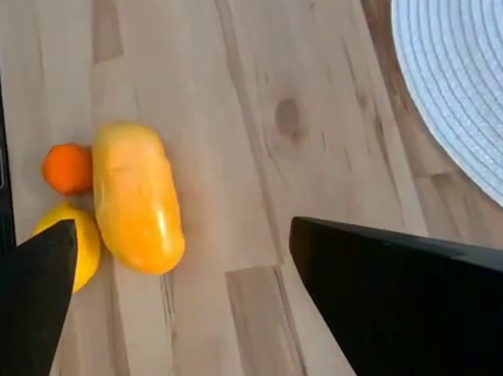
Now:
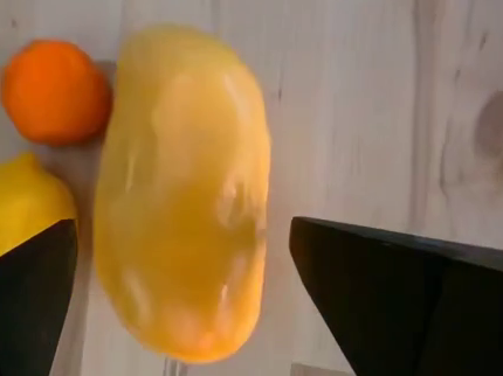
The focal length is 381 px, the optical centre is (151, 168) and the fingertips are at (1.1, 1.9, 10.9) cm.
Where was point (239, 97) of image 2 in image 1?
[148, 148]
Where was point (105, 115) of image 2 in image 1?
[91, 172]
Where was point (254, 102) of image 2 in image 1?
[157, 148]
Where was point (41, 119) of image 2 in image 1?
[66, 184]
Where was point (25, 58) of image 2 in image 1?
[51, 156]
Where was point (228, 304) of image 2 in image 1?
[167, 242]
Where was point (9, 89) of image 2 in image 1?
[47, 173]
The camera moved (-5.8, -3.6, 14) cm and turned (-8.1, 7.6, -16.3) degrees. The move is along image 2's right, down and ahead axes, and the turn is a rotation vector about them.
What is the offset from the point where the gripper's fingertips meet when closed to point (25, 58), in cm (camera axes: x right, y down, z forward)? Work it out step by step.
Match in image 1: (51, 156)
Lens distortion: small
Without the rotation = (51, 156) rotated by (8.1, -7.6, 16.3) degrees = (9, 63)
Parallax in x = 9 − 25 = -16 px
Pixels from centre = 9 − 151 = -142 px
Depth = (focal length × move right − pixels from centre × move ahead) ÷ parallax = (381 × (-5.8) − (-142) × 14) ÷ (-16) = (-2209.8 − (-1988)) ÷ (-16) = -221.8 ÷ (-16) = 13.9 cm
Right of the camera = (x − centre x) × depth ÷ focal length = (25 − 151) × 13.9 ÷ 381 = -4.6 cm
Down from the camera = (y − centre y) × depth ÷ focal length = (58 − 168) × 13.9 ÷ 381 = -4.0 cm
From the fingertips = (right, down, depth) − fingertips = (-4.6, -4.0, 13.9) − (1.1, 1.9, 10.9) = (-5.7, -5.9, 3.0) cm
Between the fingers? no
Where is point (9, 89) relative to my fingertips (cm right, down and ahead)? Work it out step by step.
Match in image 1: (47, 173)
Lens distortion: small, but there's too little parallax to triangulate reliably
Depth by eye ≈ 14.9 cm
Right of the camera = (x − centre x) × depth ÷ focal length = (9 − 151) × 14.9 ÷ 381 = -5.6 cm
Down from the camera = (y − centre y) × depth ÷ focal length = (89 − 168) × 14.9 ÷ 381 = -3.1 cm
From the fingertips = (right, down, depth) − fingertips = (-5.6, -3.1, 14.9) − (1.1, 1.9, 10.9) = (-6.7, -5.0, 4.0) cm
Between the fingers? no
